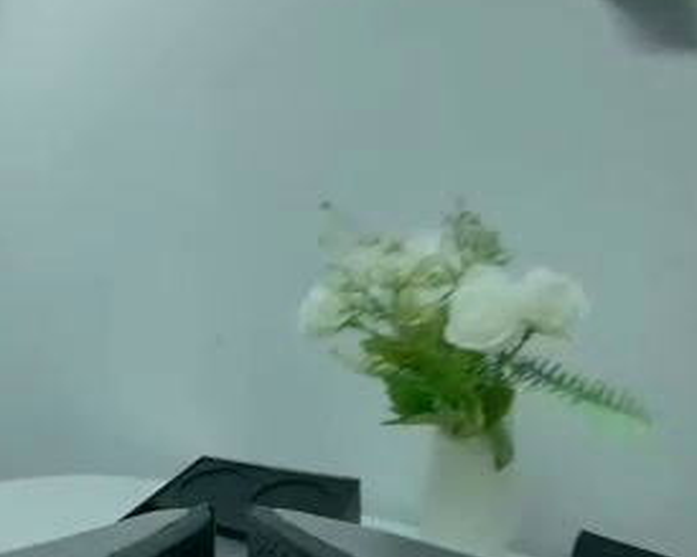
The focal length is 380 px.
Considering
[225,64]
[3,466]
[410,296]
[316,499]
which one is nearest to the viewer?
[410,296]

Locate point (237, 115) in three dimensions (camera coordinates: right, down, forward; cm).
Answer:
(-12.8, -20.6, 45.2)

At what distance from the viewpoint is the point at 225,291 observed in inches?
18.65

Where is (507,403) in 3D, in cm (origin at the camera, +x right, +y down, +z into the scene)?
(9.7, 7.1, 22.5)

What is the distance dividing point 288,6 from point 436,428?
18.72 inches

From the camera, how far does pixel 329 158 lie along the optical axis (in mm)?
424

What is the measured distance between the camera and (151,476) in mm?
531

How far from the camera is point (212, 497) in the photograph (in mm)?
335

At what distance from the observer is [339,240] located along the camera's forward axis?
1.394 ft

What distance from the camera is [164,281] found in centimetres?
50.3

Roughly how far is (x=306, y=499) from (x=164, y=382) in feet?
0.990

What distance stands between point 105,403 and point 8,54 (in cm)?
84.9

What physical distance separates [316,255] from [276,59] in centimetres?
24.1

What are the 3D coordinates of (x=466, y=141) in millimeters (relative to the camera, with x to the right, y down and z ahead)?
(117, -133, 380)

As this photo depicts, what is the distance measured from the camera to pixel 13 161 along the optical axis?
62.0 centimetres

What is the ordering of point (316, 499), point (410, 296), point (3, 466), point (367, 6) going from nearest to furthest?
1. point (410, 296)
2. point (316, 499)
3. point (367, 6)
4. point (3, 466)

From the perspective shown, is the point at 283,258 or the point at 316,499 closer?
the point at 316,499

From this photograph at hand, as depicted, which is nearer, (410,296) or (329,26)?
(410,296)

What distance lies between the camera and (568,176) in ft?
1.164

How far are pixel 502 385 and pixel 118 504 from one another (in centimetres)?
51.1

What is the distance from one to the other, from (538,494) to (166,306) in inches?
20.21

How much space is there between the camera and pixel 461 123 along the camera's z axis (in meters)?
0.381

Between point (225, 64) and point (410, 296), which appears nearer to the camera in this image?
point (410, 296)
